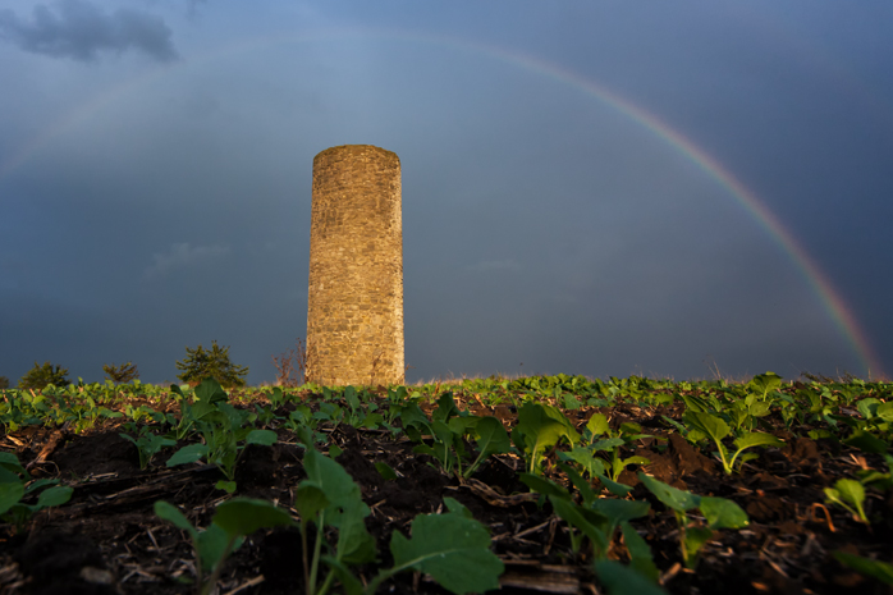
Estimate the distance from the camera to the green plant @ (326, 513). Tell me briefly.
I'd estimate 414 millimetres.
the depth at the green leaf @ (448, 553)? Tell me briefly.
Roughly 391 millimetres.
If you stretched a string from the green leaf @ (448, 553) straight to the green plant @ (326, 513), how long would it be? Tell me briefly.
Roughly 77 millimetres.
